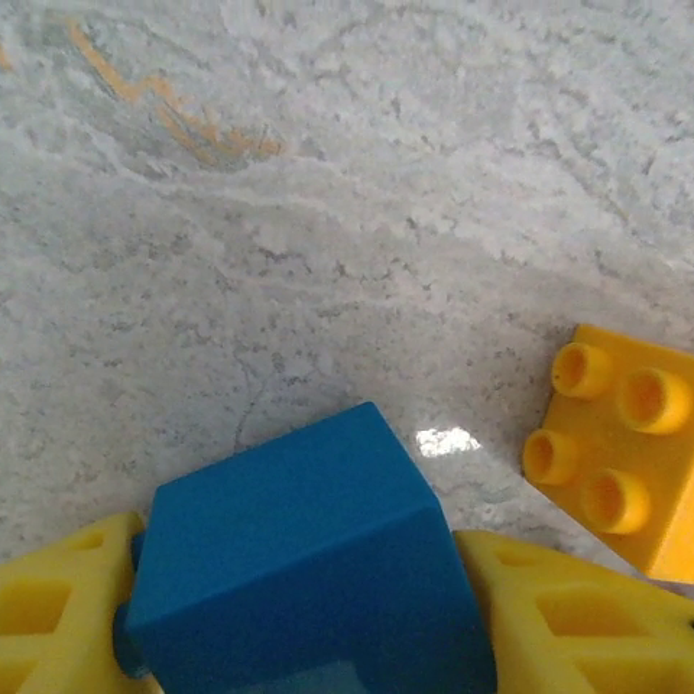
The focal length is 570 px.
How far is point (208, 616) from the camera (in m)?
0.07
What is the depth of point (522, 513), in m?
0.11
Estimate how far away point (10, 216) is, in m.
0.08
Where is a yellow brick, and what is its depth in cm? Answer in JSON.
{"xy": [642, 448], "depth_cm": 8.3}
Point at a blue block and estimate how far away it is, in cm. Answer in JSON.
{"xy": [298, 557], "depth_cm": 6.5}
